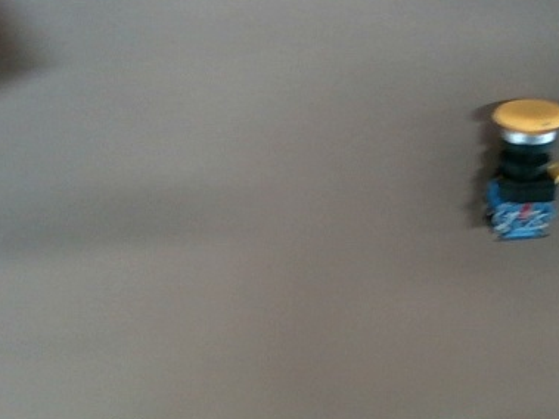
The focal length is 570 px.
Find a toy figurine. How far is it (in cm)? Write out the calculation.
Location: (519, 192)
Opposite edges: (521, 238), (534, 99)
Apparent size = sqrt((534 - 521)^2 + (238 - 99)^2) = 140 px
Real size ≈ 8.2 cm
Distance = focal length * real size / apparent size = 570 * 8.2 / 140 = 33.4 cm
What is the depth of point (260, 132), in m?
0.333
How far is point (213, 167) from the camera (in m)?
0.341
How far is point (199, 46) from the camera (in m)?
0.307
